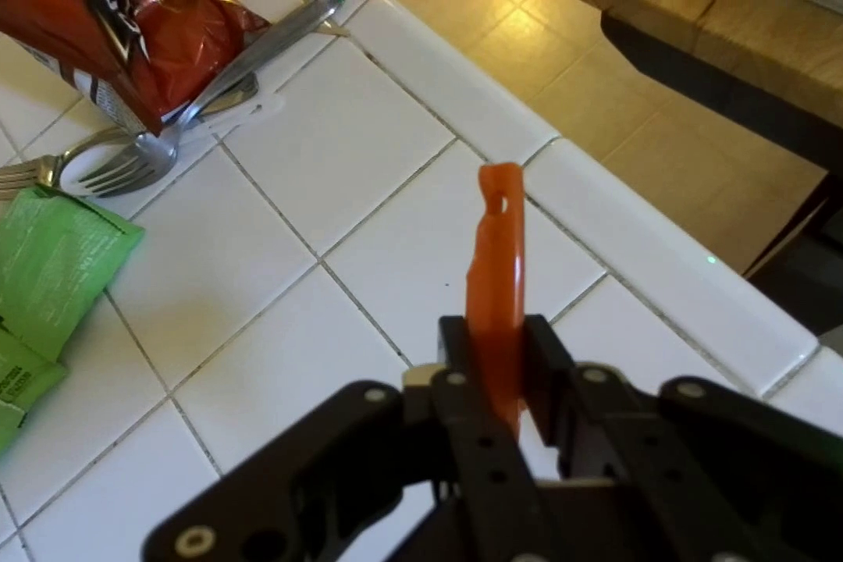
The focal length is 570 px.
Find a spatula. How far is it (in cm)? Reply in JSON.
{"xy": [500, 241], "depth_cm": 15.8}
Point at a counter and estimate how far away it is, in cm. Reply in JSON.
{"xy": [279, 383], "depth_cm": 30.8}
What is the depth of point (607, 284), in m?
0.281
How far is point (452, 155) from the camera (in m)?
0.325
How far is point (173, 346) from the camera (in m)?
0.333
